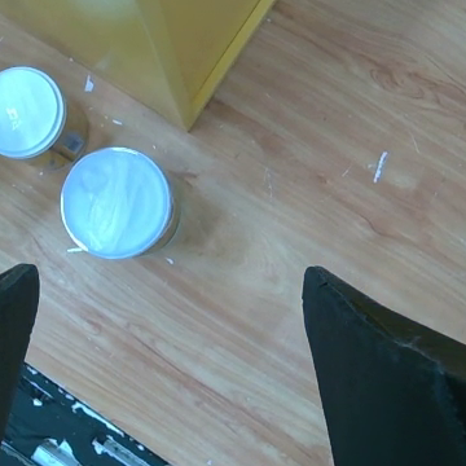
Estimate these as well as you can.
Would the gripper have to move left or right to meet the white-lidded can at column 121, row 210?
left
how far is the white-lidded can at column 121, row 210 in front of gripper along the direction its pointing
around 13.7cm
